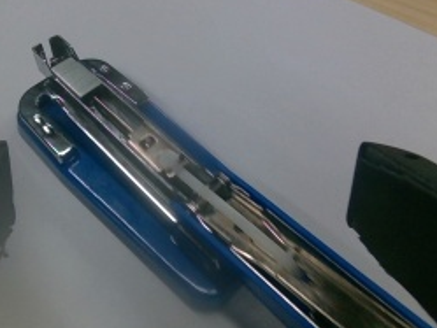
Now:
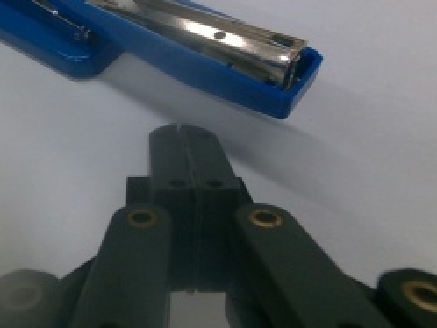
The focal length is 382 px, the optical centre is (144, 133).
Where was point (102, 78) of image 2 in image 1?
[227, 310]
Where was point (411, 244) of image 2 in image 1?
out of view
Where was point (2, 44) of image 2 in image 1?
[106, 228]
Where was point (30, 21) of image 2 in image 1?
[145, 216]
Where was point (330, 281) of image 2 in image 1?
on the gripper
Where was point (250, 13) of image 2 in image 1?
hidden
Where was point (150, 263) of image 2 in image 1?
on the gripper
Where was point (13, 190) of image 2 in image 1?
out of view
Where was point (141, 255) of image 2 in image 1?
on the gripper
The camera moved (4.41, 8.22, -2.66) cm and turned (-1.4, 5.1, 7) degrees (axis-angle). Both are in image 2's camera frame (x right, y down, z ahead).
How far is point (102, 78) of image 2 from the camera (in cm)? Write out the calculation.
Same point in image 1: (227, 310)
Lens distortion: small
Corrected for the turn = (227, 310) rotated by (1.4, -5.1, -7) degrees = (211, 287)
Disparity in y = 287 - 78 = 209 px
Pixels from centre = 287 - 133 = 154 px
Depth = (focal length × move down - pixels from centre × move ahead) / disparity = (382 × 8.22 - 154 × (-2.66)) / 209 = (3140.04 - (-409.64)) / 209 = 3549.68 / 209 = 17.0 cm
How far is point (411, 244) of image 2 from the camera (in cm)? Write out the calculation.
Same point in image 1: out of view, so can't triangulate
Depth ≈ 11.8 cm
